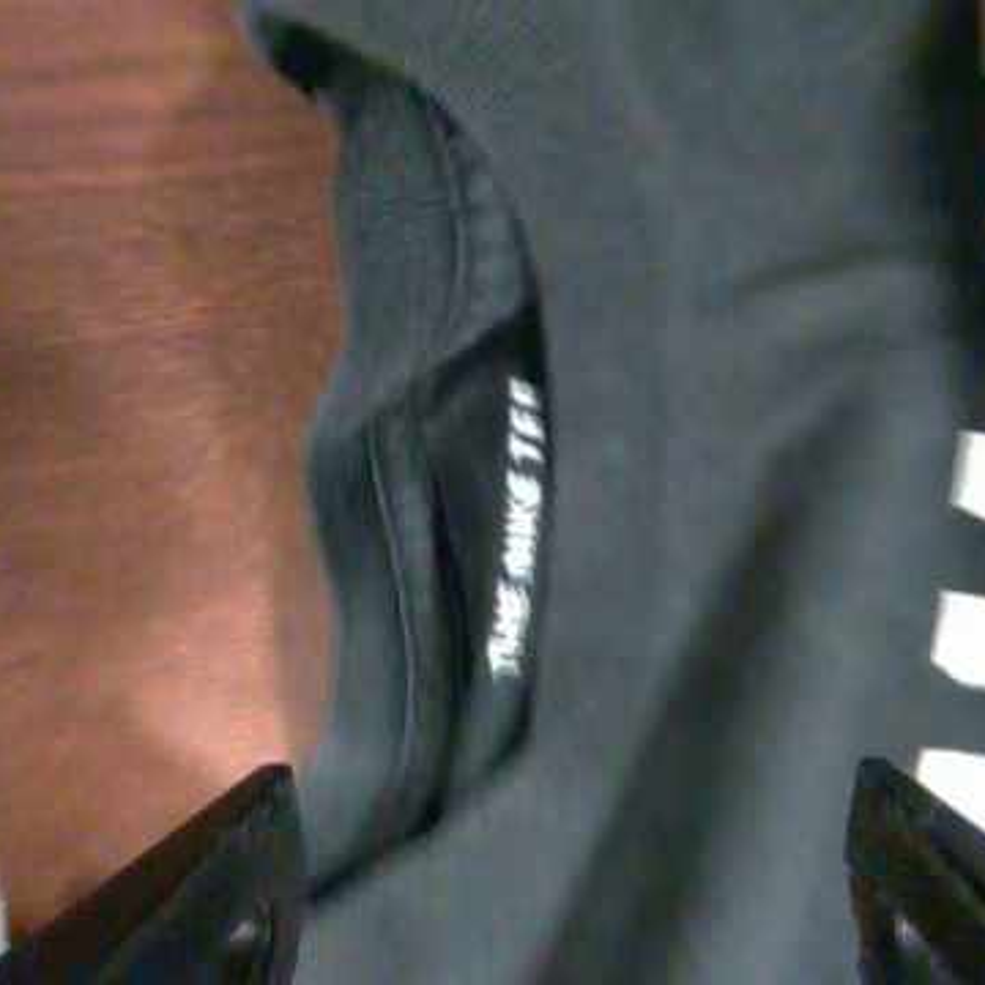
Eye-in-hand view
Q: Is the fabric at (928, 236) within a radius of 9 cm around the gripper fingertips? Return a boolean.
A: False
